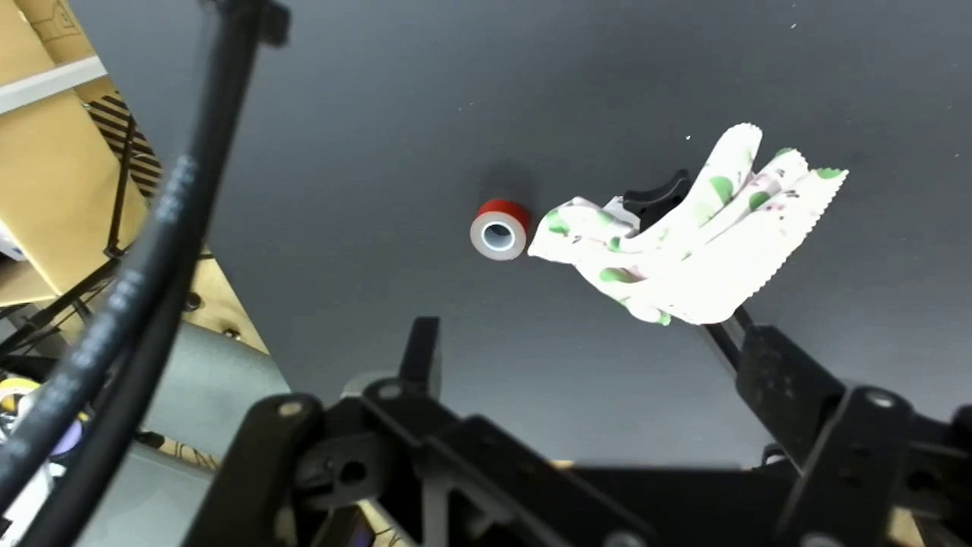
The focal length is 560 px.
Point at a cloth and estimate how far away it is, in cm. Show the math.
Location: (683, 270)
Opposite edges: (592, 284), (846, 171)
Apparent size = sqrt((846 - 592)**2 + (284 - 171)**2) = 278 px
True size ~ 12.0 cm
Distance from the camera = focal length * true size / apparent size = 560 * 12.0 / 278 = 24.2 cm
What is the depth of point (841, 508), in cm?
7.6
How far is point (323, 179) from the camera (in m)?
0.549
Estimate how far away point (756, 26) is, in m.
0.393
